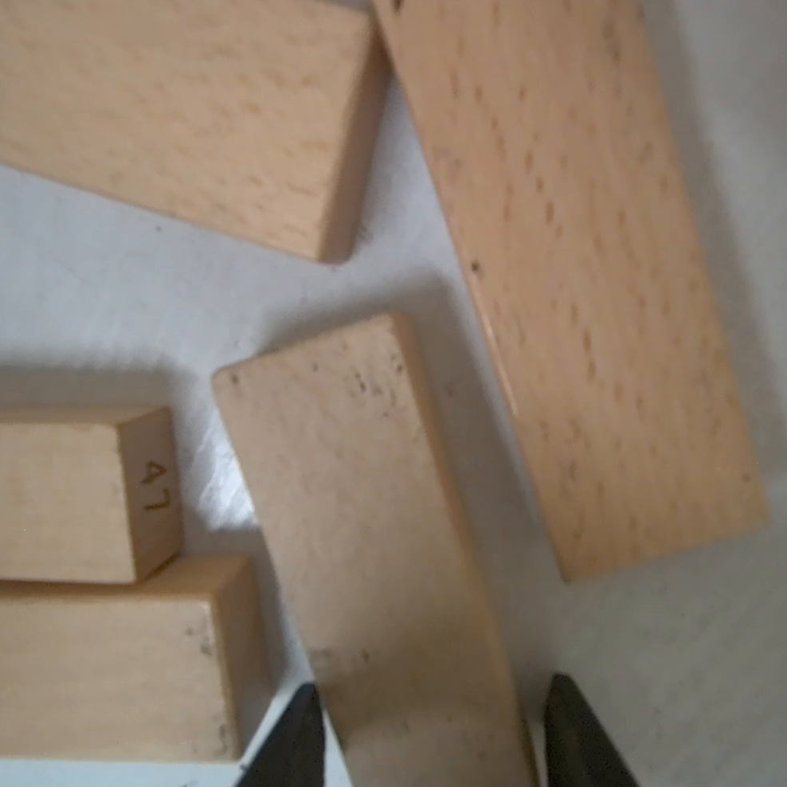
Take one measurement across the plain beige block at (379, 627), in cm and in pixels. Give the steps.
Physical size: about 3.1 cm
Opposite edges: (306, 652), (488, 591)
Size in the image = sqrt((488 - 306)^2 + (652 - 591)^2) = 192 px
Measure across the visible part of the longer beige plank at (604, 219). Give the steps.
Physical size: about 3.1 cm
Opposite edges: (460, 264), (689, 194)
Size in the image = sqrt((689 - 460)^2 + (264 - 194)^2) = 239 px
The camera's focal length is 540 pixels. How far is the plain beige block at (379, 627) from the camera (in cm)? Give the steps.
Depth = focal length * physical size / size in the image = 540 * 3.1 / 192 = 8.7 cm
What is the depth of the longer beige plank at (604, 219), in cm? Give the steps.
Depth = focal length * physical size / size in the image = 540 * 3.1 / 239 = 7.0 cm
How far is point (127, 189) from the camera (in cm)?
7.5
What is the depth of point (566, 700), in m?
0.088
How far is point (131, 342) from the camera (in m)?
0.090
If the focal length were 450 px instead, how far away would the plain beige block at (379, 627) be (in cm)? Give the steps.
Depth = focal length * physical size / size in the image = 450 * 3.1 / 192 = 7.3 cm
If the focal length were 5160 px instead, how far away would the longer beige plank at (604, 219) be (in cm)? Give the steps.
Depth = focal length * physical size / size in the image = 5160 * 3.1 / 239 = 66.9 cm
